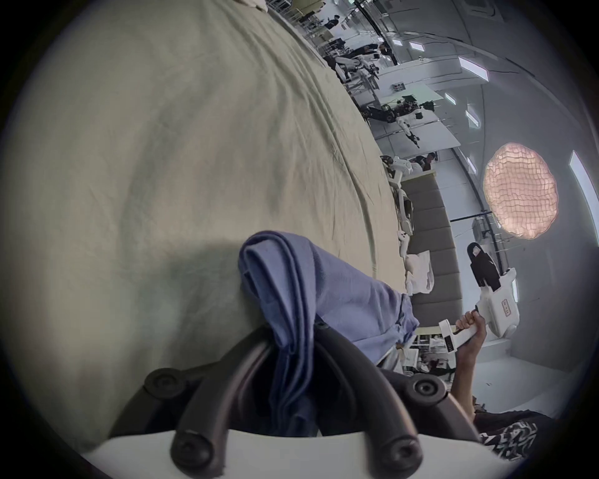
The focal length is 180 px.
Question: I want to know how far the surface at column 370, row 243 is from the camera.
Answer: About 0.307 meters.

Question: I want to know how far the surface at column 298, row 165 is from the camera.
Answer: About 0.159 meters.

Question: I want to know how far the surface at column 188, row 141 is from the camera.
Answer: About 0.074 meters.

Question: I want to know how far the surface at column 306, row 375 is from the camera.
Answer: About 0.069 meters.

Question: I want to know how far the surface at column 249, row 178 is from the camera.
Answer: About 0.109 meters.

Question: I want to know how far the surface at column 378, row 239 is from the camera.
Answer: About 0.370 meters.

